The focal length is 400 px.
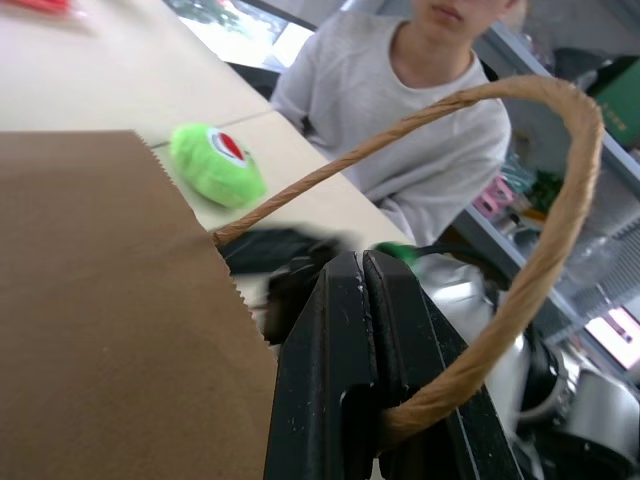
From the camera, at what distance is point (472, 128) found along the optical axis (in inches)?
27.47

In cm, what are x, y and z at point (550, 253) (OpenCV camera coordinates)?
(3.3, 0.2, 5.6)

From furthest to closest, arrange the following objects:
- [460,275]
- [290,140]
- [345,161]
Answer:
[290,140], [460,275], [345,161]

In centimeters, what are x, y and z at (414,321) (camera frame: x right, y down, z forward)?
(1.6, 1.4, 6.6)

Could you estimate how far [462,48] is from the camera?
655mm

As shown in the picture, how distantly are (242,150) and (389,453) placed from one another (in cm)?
35.8

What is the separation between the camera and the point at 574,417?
0.932 feet

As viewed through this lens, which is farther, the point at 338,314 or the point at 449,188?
the point at 449,188

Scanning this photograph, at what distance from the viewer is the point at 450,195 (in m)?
0.75

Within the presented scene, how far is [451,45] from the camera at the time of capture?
647 millimetres

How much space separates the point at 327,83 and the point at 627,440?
2.256 feet

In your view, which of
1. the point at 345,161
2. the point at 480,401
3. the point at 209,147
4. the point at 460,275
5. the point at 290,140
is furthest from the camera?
the point at 290,140

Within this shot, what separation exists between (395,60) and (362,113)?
0.356ft

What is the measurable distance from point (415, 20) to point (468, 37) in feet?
0.30

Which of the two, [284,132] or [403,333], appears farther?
[284,132]

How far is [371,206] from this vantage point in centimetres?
67.1

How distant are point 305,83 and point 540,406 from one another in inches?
26.84

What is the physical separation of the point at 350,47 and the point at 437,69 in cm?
16.5

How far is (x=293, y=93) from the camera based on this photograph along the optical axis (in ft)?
2.60

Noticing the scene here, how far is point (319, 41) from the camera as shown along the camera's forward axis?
2.427 feet

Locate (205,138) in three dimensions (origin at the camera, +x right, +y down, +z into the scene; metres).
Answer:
(-0.103, -0.093, 0.358)

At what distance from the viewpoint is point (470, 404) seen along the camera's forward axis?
0.06m

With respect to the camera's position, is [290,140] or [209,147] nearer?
[209,147]
